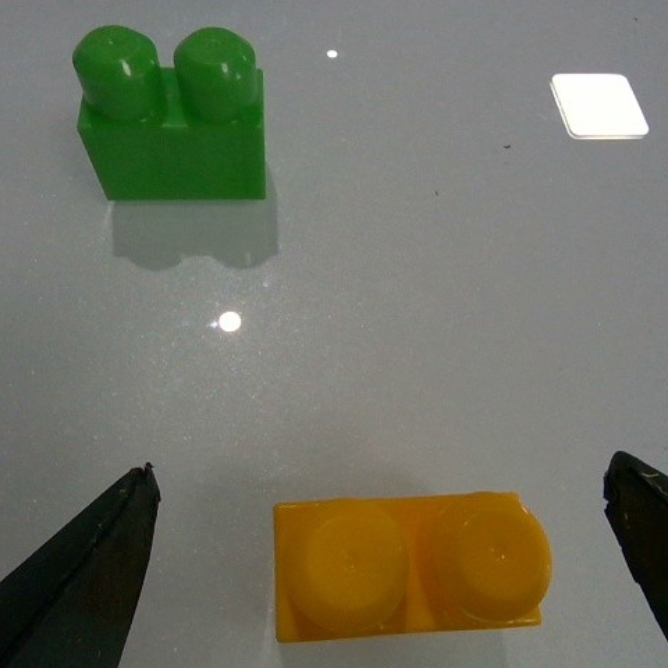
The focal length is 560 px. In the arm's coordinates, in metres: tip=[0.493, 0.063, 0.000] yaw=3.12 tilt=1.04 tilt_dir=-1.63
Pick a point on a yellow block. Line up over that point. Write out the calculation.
Yellow block: at (366, 567)
Spot straight below the gripper: (346, 490)
Error right in the picture ≈ 0.003 m
Error up in the picture ≈ -0.016 m
Picture right, in the arm's axes = (cos(yaw), sin(yaw)) = (cos(3.12), sin(3.12)) = (-1.000, 0.022)
Picture up, in the arm's axes = (-sin(yaw), cos(yaw)) = (-0.022, -1.000)
Move = error right · picture right + error up · picture up = 0.003 · (-1.000, 0.022) + (-0.016) · (-0.022, -1.000) = (-0.003, 0.016) m
Goal = tip + move = (0.493, 0.063) + (-0.003, 0.016) = (0.490, 0.079) m
Distance to move = √((-0.003)² + 0.016²) = 0.016 m
Already lined up (within 0.02 m)? 0.016 < 0.02, so yes
